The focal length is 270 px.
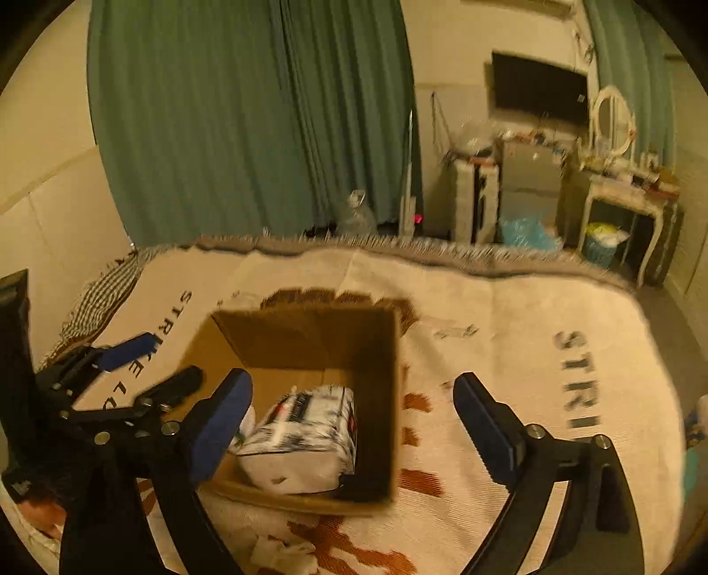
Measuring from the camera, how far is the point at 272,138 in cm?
156.4

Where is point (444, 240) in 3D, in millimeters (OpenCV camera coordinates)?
(708, -442, 2020)

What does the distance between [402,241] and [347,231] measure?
46.66 inches

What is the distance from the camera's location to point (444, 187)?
1.800m

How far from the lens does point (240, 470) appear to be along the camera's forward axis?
0.778ft

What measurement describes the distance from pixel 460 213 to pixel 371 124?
3.067 ft

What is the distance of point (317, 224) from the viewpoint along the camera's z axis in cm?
226.3

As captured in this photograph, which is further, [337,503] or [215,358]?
[215,358]

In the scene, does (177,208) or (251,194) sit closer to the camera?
(177,208)

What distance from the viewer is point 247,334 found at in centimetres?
30.6

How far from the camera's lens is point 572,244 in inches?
54.61

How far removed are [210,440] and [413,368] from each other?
274 mm

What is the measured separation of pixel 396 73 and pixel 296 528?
2.222m

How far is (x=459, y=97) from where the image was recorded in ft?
4.465

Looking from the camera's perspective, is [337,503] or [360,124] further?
[360,124]

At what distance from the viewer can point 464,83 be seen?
50.53 inches

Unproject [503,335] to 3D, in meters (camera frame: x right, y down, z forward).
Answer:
(0.196, 0.051, 0.316)

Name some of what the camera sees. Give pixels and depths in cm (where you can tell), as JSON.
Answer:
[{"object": "striped cloth", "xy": [101, 296]}, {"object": "cream blanket", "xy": [509, 353], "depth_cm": 29.2}]
